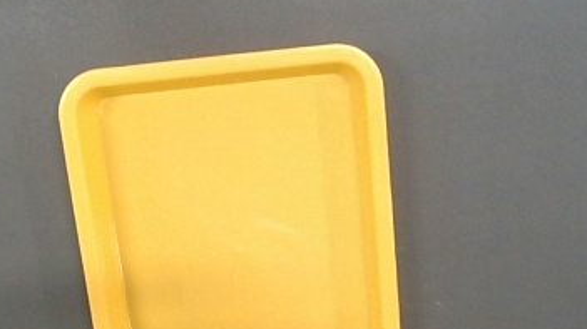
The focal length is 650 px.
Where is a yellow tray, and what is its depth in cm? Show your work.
Location: (231, 172)
Edges: (83, 260), (391, 230)
Size in the image = √((391 - 83)² + (260 - 230)²) = 309 px
Actual size ≈ 26.3 cm
Distance from the camera = focal length × actual size / size in the image = 650 × 26.3 / 309 = 55.3 cm
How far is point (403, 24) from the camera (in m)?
0.54
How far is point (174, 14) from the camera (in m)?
0.54
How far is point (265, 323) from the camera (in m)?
0.59
